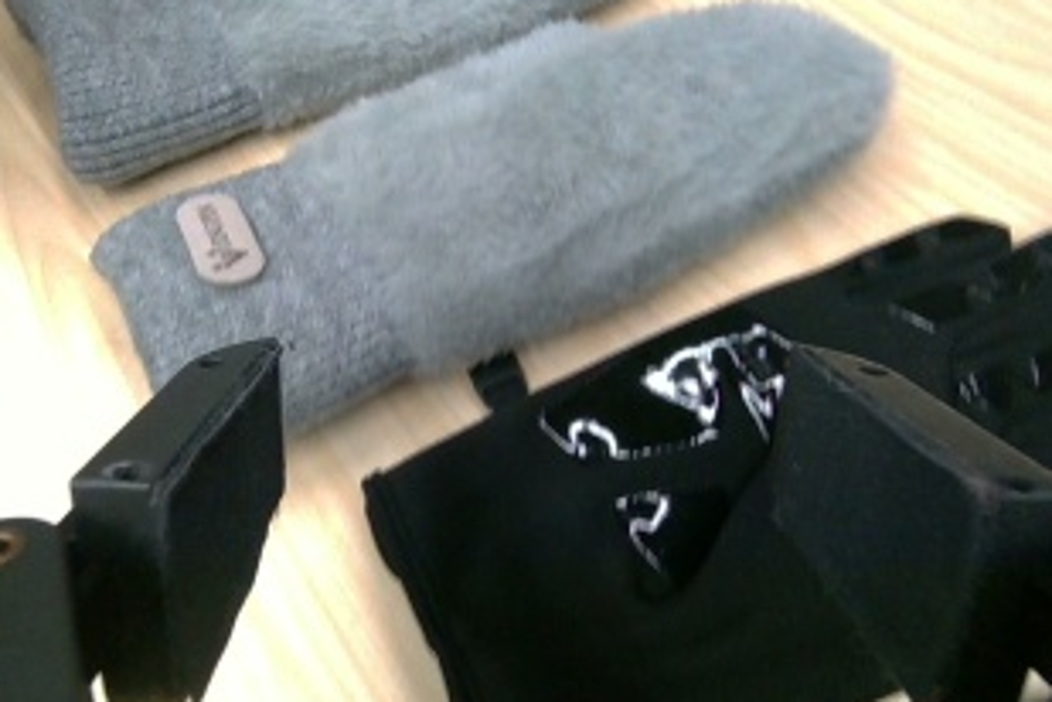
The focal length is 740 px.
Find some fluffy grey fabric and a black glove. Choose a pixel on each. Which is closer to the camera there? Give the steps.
Fluffy grey fabric: at (502, 195), depth ≈ 18.7 cm
Black glove: at (628, 615), depth ≈ 16.1 cm
Compare the depths: 16.1 < 18.7
Closer to the camera: black glove
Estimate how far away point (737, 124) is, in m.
0.199
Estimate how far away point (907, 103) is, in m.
0.241
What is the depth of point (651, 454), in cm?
18.2
